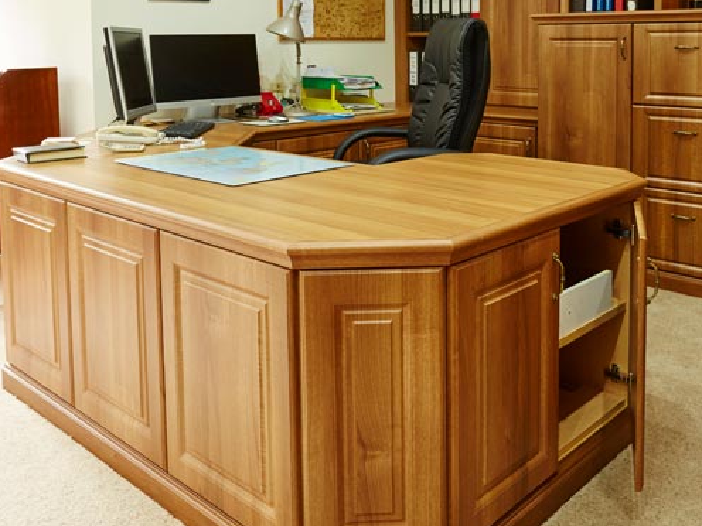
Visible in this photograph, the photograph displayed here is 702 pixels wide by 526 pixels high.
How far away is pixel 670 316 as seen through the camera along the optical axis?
3.87 meters

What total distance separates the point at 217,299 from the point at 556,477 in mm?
981

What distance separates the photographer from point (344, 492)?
1.95 m

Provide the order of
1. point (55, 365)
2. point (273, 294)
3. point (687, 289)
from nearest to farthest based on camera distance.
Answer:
point (273, 294)
point (55, 365)
point (687, 289)

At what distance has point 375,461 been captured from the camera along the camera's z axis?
193 centimetres

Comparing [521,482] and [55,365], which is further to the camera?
[55,365]

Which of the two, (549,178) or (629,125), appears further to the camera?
(629,125)

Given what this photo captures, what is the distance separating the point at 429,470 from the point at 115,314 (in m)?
1.00

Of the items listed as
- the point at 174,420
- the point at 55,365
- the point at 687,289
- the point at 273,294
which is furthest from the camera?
the point at 687,289

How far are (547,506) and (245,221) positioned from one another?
3.41 feet

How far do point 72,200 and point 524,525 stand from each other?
1.50m

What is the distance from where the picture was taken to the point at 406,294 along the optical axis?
6.10 feet

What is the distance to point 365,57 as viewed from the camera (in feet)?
17.9

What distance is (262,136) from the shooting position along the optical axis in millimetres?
4118

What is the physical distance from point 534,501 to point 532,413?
23 centimetres

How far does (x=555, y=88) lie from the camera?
4.49m

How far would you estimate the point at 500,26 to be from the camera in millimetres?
5044

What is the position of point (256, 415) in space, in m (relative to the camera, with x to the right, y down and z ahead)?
(-0.20, 0.33, 2.01)

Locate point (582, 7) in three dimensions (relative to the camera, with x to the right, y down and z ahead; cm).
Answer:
(119, -132, 461)

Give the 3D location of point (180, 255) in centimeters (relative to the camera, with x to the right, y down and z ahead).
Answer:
(-40, -2, 217)

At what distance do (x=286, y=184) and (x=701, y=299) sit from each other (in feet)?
7.98

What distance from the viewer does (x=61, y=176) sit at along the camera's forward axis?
274 cm
